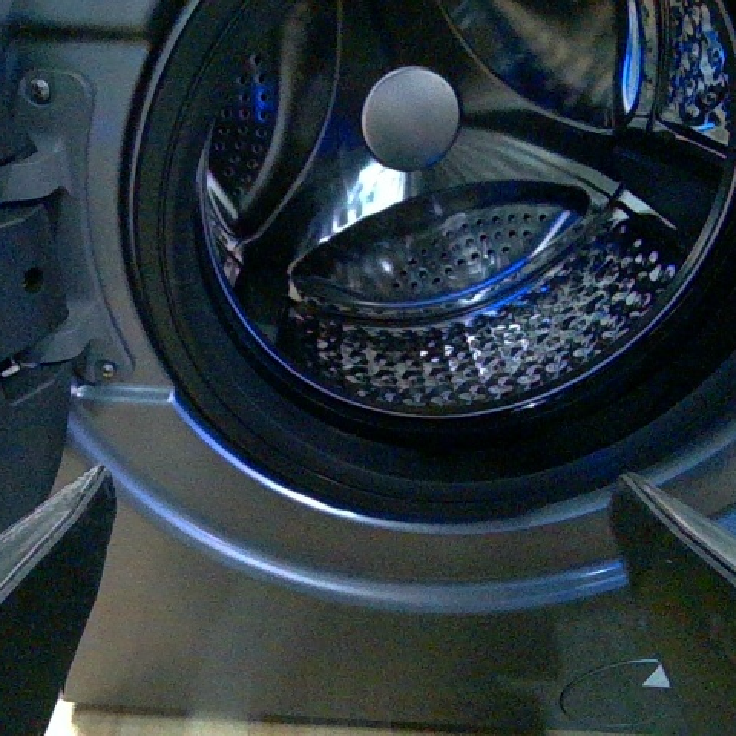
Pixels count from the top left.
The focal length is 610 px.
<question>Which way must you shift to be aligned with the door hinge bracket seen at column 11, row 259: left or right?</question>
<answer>left</answer>
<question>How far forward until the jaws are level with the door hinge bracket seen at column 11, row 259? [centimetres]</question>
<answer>16.3</answer>
